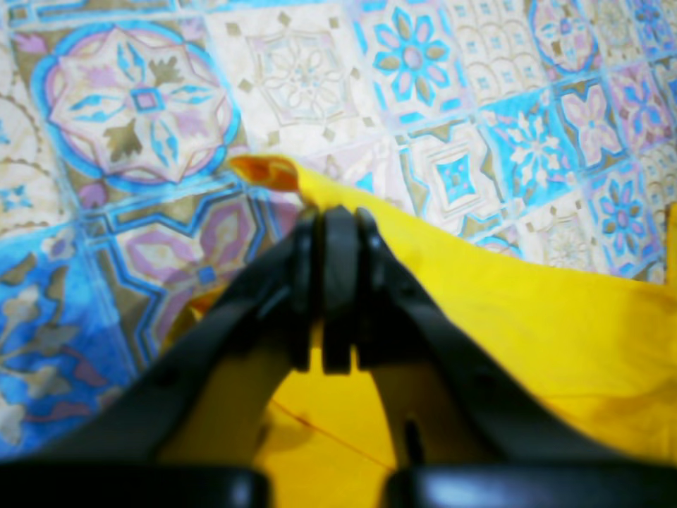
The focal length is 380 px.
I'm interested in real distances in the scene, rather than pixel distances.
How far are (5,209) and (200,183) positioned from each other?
0.265 ft

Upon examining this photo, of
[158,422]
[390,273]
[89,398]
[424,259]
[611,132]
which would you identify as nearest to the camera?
[158,422]

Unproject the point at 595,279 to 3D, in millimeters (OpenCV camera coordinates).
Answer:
(200, 20, 299)

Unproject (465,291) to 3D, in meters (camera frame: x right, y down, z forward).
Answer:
(0.079, 0.024, 0.240)

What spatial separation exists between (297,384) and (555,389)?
18.8 cm

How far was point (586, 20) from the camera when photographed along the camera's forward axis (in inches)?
14.85

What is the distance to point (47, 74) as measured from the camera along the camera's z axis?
17.4 centimetres

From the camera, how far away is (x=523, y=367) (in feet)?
0.83

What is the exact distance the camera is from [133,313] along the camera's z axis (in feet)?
0.57

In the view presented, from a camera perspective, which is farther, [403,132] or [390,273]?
[403,132]

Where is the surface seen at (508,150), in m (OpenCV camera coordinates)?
(0.131, -0.080, 0.297)

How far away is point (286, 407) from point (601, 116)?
0.39m

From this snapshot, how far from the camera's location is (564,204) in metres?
0.32

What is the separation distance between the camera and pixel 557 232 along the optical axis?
1.017 feet

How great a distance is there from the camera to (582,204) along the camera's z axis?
33.1 centimetres

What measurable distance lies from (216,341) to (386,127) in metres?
0.21

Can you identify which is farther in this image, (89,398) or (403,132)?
(403,132)

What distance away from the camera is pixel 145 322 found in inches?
6.92

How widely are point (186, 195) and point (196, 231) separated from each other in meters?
0.02

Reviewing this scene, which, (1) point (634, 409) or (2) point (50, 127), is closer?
(2) point (50, 127)

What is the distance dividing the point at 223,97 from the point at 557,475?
0.22m

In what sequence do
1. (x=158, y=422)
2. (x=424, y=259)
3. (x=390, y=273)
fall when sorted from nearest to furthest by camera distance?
(x=158, y=422)
(x=390, y=273)
(x=424, y=259)

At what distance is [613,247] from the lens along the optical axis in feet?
1.13
